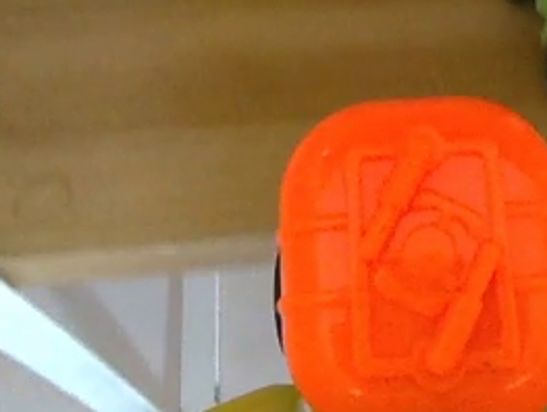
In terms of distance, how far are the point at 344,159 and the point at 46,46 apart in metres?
0.077

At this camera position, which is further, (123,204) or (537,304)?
(123,204)

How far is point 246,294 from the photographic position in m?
0.283

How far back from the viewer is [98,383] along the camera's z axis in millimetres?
177

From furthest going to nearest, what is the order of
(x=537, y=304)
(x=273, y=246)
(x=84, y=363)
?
(x=84, y=363) → (x=273, y=246) → (x=537, y=304)

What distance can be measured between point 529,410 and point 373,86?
0.069 m

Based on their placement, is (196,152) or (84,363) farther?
(84,363)

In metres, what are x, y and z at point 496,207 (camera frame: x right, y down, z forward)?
(0.018, 0.000, 0.066)

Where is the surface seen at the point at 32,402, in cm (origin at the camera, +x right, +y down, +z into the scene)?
(-7.3, 6.0, 27.8)

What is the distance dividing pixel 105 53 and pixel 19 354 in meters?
0.056

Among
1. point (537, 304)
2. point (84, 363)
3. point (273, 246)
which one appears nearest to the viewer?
point (537, 304)

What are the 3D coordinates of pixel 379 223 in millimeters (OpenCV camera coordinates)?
(9, 1, 67)

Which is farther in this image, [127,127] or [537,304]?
[127,127]

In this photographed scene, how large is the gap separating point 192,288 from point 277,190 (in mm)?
170

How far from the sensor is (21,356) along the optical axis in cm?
15.3

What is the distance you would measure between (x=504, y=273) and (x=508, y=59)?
0.221ft

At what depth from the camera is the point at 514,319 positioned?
0.064m

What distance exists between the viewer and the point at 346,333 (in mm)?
67

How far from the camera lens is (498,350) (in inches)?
2.50

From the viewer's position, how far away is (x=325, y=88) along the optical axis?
125 mm

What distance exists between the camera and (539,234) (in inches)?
2.57

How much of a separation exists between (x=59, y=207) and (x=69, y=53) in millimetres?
26

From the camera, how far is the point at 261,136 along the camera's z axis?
123 millimetres
